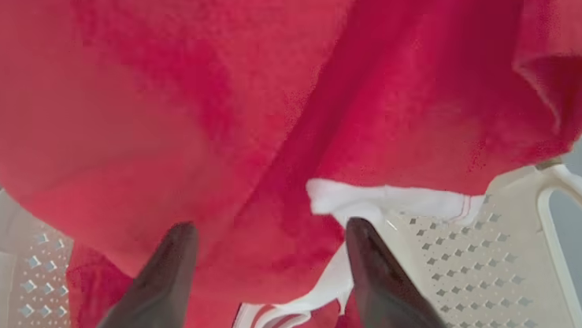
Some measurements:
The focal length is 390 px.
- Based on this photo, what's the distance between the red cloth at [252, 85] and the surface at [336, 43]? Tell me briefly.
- The distance is about 25 millimetres.
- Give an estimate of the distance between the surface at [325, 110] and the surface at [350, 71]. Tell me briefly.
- It comes to 14 millimetres.
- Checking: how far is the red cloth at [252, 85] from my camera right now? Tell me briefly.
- It's about 105 millimetres away.
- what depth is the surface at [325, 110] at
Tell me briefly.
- I'd estimate 116 millimetres.
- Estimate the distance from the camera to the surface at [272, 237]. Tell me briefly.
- Roughly 142 millimetres.
